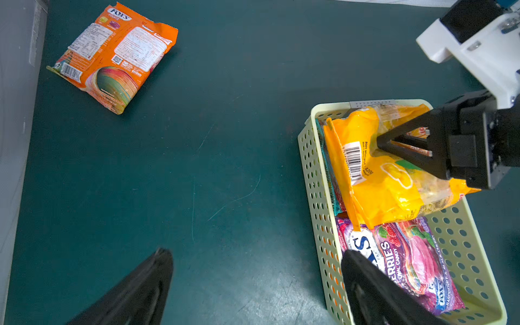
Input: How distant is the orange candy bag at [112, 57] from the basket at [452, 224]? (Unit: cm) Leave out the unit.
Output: 57.9
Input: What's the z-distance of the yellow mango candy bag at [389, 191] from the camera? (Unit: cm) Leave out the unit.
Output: 19.8
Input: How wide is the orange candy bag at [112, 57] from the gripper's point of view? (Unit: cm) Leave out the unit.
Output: 13.1
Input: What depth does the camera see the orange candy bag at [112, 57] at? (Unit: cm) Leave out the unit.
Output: 29.5
